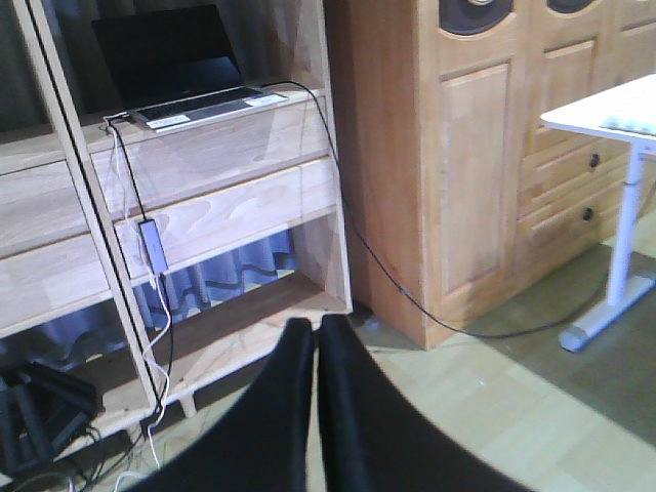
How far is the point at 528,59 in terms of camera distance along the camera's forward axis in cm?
135.9

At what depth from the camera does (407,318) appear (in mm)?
1537

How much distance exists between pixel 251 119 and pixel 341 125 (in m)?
0.380

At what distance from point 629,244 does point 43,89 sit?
1.521m

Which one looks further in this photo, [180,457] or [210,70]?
[210,70]

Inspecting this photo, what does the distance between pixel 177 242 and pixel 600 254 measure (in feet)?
5.019

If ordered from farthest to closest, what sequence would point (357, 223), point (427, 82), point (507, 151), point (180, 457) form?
1. point (357, 223)
2. point (507, 151)
3. point (427, 82)
4. point (180, 457)

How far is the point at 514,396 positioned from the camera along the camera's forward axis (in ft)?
4.324

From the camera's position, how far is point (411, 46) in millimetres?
1130

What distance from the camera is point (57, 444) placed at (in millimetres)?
1149

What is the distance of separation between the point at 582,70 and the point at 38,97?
1505 millimetres

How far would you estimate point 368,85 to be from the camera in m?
1.296

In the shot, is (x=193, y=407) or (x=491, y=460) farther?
(x=193, y=407)

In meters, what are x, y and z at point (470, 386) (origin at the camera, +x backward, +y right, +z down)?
(-1.365, 0.411, 0.438)

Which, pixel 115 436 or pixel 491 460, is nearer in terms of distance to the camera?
pixel 491 460

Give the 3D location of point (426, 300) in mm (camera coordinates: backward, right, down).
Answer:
(-1438, 310, 219)

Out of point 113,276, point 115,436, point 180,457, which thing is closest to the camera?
point 180,457

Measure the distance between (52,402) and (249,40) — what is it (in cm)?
105.4

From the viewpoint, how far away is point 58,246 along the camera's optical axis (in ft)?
3.314

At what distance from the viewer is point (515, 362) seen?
4.684 feet

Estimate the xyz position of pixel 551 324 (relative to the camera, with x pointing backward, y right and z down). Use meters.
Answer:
(-1.553, 0.712, 0.306)

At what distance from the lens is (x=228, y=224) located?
1.195 metres

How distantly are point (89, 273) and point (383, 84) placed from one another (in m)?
0.800
